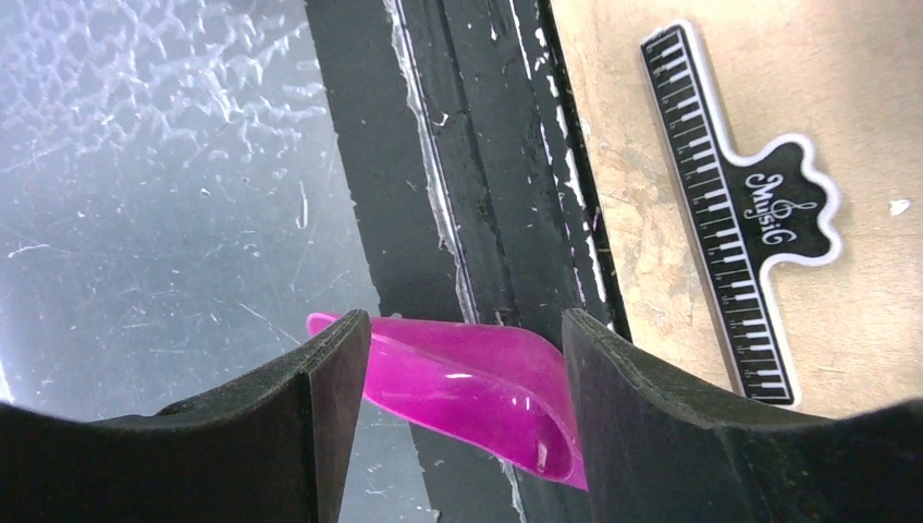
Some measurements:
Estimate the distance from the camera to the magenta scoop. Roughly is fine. 8 in
